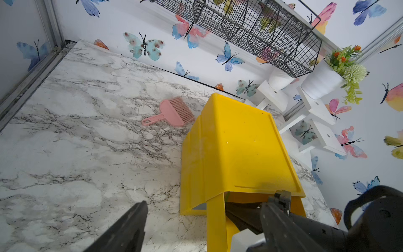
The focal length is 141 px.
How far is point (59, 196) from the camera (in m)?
0.280
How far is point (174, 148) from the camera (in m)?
0.448
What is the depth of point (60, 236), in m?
0.254
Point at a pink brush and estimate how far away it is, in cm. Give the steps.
Pixel: (172, 113)
Endpoints: (142, 119), (190, 109)
Size in pixels = sqrt((190 - 142)^2 + (119 - 109)^2) = 49 px
True size: about 18.1 cm
Distance = focal length * true size / size in pixels = 141 * 18.1 / 49 = 52.1 cm
